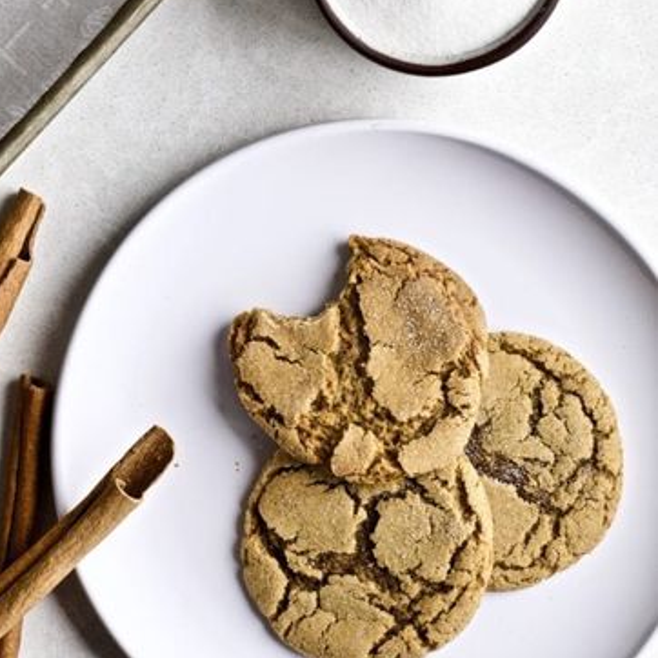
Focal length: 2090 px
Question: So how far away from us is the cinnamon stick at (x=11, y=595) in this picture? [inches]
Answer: Roughly 24.4 in.

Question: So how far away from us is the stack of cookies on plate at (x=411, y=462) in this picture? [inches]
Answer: Roughly 24.0 in.

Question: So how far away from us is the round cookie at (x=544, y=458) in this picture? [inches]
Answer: Roughly 24.5 in.

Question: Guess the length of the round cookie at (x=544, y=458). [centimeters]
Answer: It's about 7.1 cm long.

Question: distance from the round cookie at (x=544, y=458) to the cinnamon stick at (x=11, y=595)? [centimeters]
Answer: It's about 16.3 cm.

